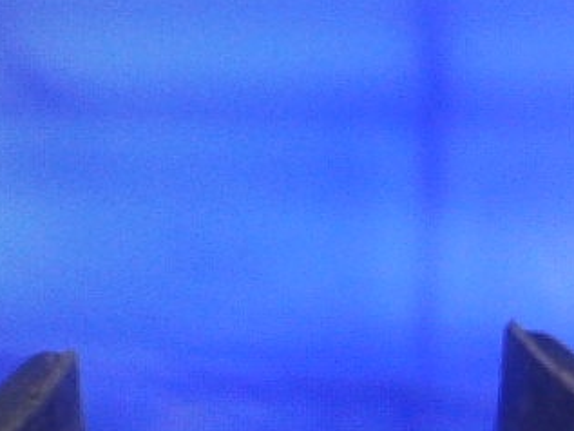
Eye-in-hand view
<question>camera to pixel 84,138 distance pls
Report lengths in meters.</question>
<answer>around 0.171 metres</answer>
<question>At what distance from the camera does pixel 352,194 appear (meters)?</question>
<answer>around 0.174 metres</answer>
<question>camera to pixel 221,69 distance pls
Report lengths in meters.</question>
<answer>around 0.148 metres</answer>
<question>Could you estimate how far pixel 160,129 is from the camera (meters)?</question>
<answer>around 0.165 metres</answer>
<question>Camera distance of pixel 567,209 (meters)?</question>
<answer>around 0.168 metres</answer>
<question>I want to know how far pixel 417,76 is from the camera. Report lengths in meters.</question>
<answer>around 0.144 metres</answer>
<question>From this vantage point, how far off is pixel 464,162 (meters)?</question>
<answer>around 0.161 metres</answer>
